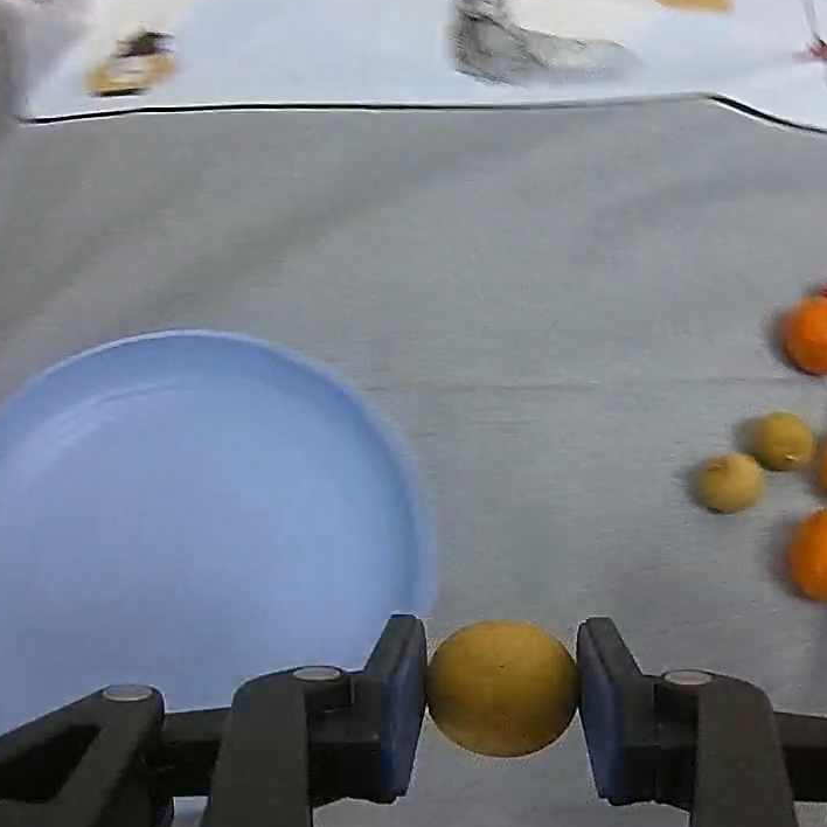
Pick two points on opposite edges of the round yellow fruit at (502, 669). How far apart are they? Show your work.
True span ≈ 2.2 cm
Opposite edges: (502, 620), (502, 757)
Apparent span = 757 - 620 = 137 px
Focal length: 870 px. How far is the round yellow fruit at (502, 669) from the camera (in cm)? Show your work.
Depth = focal length × true span / apparent span = 870 × 2.2 / 137 = 14.0 cm
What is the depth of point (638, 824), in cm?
28.8
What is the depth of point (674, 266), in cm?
43.7
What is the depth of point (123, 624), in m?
0.29
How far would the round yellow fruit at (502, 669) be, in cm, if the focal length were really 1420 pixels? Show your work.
Depth = focal length × true span / apparent span = 1420 × 2.2 / 137 = 22.8 cm
